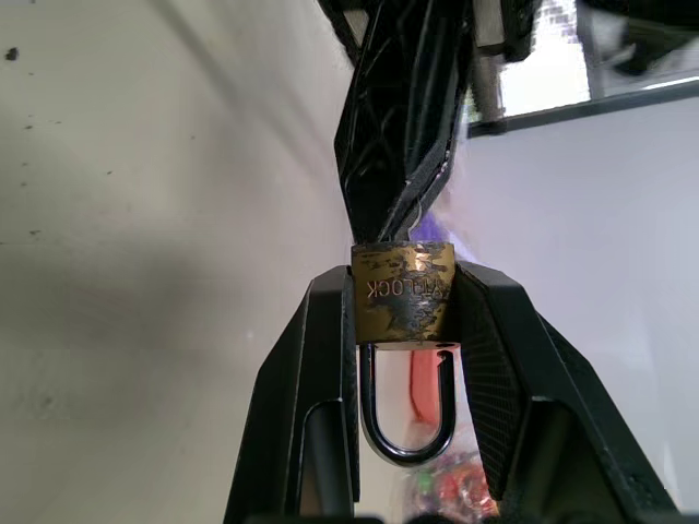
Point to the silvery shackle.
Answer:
(407, 432)

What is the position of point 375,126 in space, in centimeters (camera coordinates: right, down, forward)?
(0.7, -3.2, 10.3)

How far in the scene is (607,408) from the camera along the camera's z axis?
0.198 ft

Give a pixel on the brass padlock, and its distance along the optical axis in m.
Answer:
[402, 307], 0.090 m

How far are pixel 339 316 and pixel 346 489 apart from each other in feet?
0.090

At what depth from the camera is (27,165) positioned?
0.126 metres

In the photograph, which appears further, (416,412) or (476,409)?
(416,412)

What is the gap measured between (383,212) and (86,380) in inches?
4.31

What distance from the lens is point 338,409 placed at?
0.201 feet

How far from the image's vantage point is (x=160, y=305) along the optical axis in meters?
0.169

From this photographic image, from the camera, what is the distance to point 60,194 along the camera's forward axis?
13.5cm

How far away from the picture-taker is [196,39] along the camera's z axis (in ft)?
0.682

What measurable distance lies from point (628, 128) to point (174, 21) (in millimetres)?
954

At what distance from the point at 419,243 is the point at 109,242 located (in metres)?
0.114

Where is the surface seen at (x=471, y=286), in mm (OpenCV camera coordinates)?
(26, 5, 87)

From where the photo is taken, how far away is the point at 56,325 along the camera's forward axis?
12.9 cm

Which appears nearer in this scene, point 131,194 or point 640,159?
point 131,194

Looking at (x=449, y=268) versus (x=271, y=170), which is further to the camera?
(x=271, y=170)

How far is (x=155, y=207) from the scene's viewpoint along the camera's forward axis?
6.79 inches
